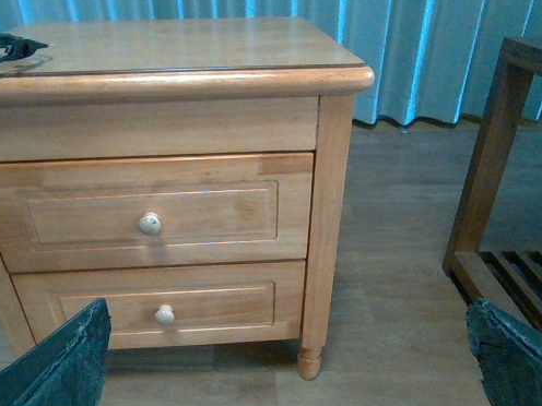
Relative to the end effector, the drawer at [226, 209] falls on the left.
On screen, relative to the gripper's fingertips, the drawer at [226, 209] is higher.
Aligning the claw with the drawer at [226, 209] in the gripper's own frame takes 0.03 meters left and 0.18 meters down.
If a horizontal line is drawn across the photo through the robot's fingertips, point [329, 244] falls above it.
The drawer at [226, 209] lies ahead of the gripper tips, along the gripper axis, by 0.37 meters.
